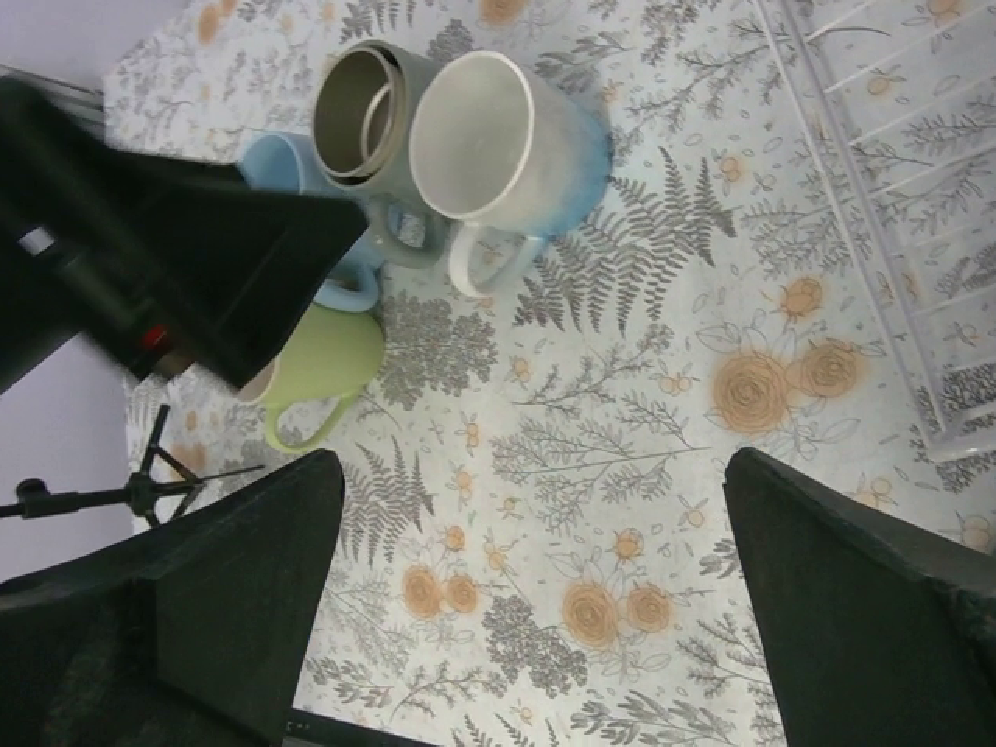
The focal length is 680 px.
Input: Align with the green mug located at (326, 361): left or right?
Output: Left.
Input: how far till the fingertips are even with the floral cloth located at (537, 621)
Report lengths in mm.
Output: 81mm.
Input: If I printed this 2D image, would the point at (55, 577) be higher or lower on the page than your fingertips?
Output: Lower.
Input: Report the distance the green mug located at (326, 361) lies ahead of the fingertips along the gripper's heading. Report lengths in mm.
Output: 231mm.
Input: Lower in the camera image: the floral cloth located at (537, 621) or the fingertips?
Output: The floral cloth located at (537, 621).
